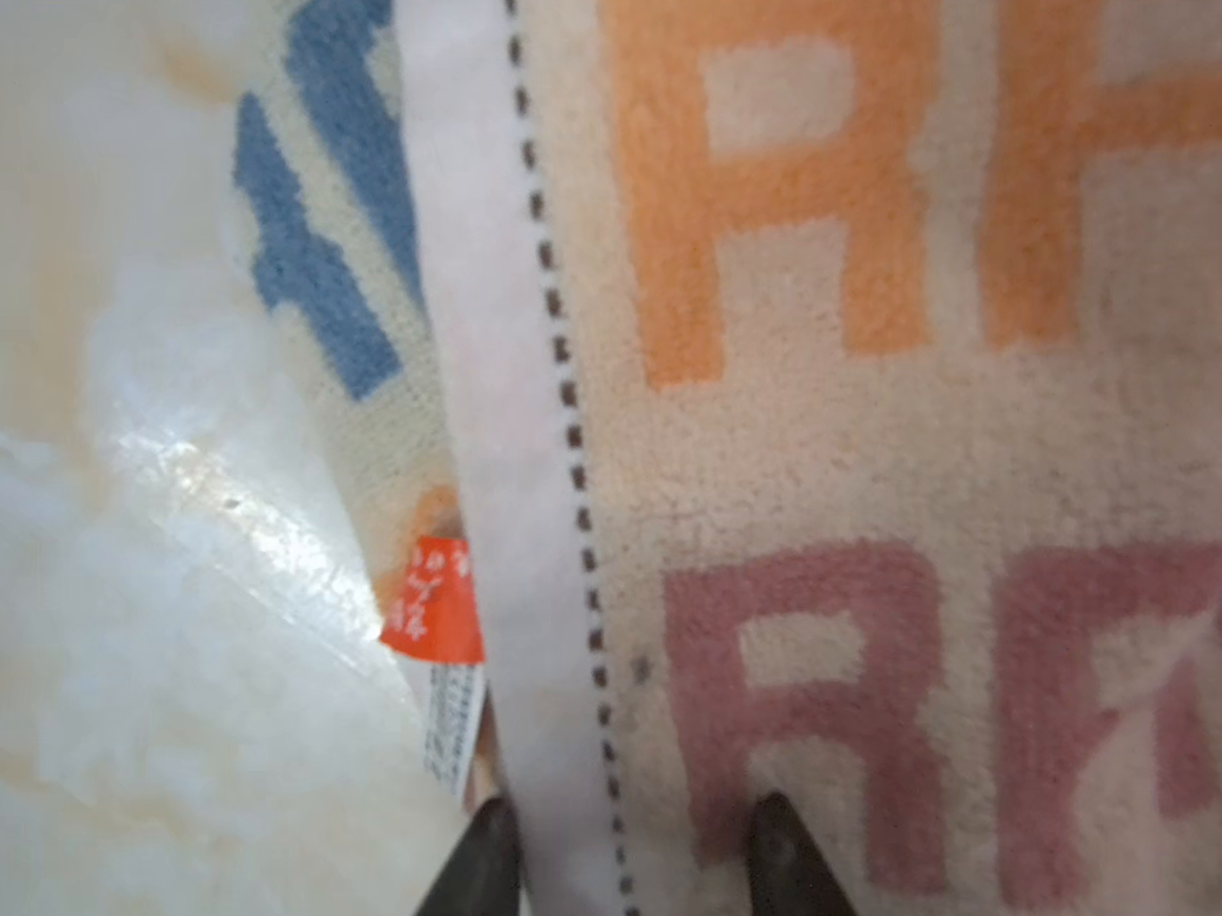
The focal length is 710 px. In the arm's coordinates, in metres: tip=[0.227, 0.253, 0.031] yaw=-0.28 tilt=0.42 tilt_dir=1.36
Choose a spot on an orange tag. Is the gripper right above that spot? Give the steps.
Orange tag: pixel (429, 624)
Going straight down, the gripper lands at: (623, 839)
Error right in the image ≈ -0.025 m
Error up in the image ≈ 0.028 m
Image right, in the arm's axes = (cos(yaw), sin(yaw)) = (cos(-0.28), sin(-0.28)) = (0.961, -0.276)
Image up, in the arm's axes = (-sin(yaw), cos(yaw)) = (0.276, 0.961)
Move = error right * image right + error up * image up = -0.025 * (0.961, -0.276) + 0.028 * (0.276, 0.961) = (-0.016, 0.034) m
Target = tip + move = (0.227, 0.253) + (-0.016, 0.034) = (0.211, 0.287) m
Length of the move = sqrt((-0.016)^2 + 0.034^2) = 0.038 m
Lined up (within 0.02 m)? 0.038 >= 0.02, so no
